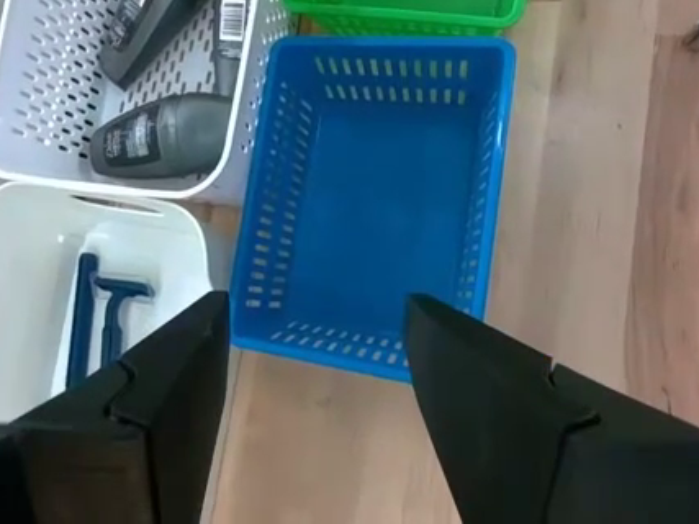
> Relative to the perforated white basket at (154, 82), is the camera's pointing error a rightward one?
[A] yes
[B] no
[A]
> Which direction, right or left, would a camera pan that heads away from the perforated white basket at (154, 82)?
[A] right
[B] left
[A]
